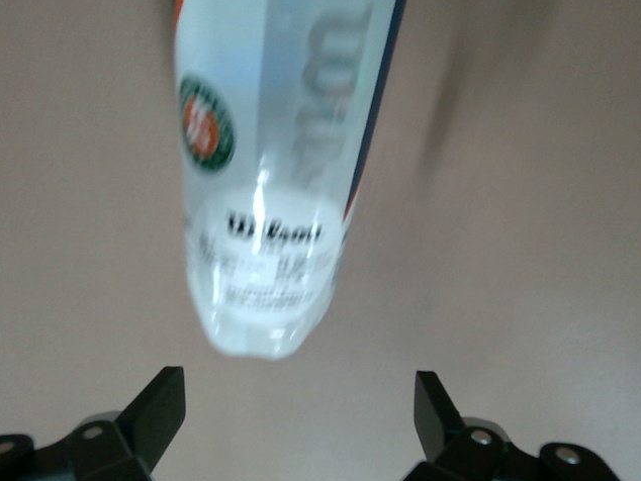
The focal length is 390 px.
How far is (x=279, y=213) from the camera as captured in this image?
0.444ft

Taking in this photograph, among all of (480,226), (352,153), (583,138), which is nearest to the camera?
(352,153)

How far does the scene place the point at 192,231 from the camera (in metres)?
0.155

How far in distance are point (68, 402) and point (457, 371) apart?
13.74 inches

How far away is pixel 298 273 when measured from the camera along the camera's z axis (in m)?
0.156

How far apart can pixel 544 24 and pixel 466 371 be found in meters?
0.261

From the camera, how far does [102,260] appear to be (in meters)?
0.250

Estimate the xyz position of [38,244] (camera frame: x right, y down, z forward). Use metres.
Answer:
(-0.174, 0.002, 0.242)

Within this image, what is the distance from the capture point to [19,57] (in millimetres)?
177

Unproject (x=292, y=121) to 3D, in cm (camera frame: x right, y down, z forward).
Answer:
(-0.8, -3.6, 11.8)

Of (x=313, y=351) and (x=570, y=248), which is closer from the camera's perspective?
(x=570, y=248)

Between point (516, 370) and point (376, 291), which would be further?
point (516, 370)

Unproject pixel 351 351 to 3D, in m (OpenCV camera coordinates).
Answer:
(0.024, 0.088, 0.309)

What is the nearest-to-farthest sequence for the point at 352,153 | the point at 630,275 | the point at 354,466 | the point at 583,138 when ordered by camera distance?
the point at 352,153, the point at 583,138, the point at 630,275, the point at 354,466

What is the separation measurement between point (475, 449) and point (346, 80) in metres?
0.107

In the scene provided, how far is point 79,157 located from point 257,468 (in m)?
0.392

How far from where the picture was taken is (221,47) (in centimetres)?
10.9

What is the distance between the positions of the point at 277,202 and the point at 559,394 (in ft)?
1.169

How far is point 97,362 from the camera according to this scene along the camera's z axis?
317 millimetres

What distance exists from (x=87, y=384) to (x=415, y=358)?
0.923 ft

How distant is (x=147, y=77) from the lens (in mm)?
182

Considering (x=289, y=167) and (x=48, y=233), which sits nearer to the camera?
(x=289, y=167)

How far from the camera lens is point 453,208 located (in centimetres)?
22.7
